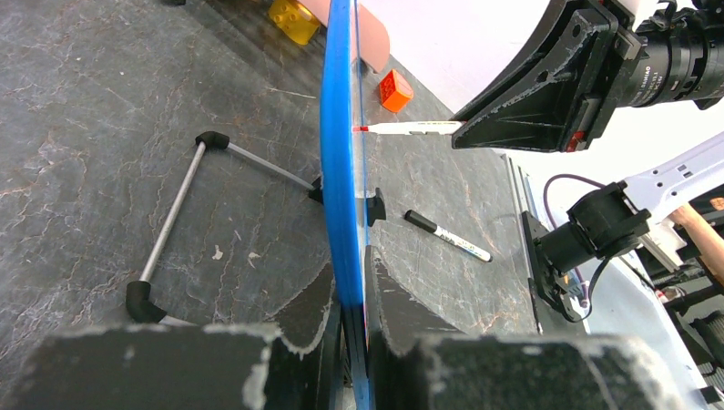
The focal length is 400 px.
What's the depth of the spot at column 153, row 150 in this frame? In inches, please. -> 10.3 in
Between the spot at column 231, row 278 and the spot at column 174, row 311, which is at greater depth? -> the spot at column 231, row 278
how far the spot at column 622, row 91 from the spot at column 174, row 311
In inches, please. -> 11.9 in
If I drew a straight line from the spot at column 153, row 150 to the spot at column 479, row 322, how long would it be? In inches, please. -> 13.0 in
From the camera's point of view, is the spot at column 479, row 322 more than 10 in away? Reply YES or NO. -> YES
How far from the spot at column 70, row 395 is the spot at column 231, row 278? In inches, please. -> 8.7 in
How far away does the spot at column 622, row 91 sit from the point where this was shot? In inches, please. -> 10.0 in
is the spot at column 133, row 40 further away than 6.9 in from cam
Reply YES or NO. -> YES
